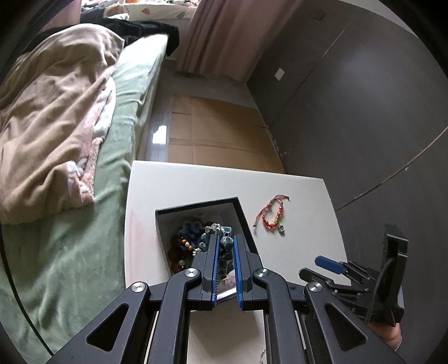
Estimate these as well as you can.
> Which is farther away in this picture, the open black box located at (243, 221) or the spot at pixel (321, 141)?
The spot at pixel (321, 141)
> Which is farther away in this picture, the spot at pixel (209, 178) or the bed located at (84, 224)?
The spot at pixel (209, 178)
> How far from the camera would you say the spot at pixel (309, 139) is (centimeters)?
83.0 centimeters
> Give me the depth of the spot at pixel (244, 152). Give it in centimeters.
98.7 centimeters
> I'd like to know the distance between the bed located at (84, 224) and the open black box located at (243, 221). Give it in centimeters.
22.5 centimeters
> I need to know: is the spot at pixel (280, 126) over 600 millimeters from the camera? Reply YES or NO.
YES
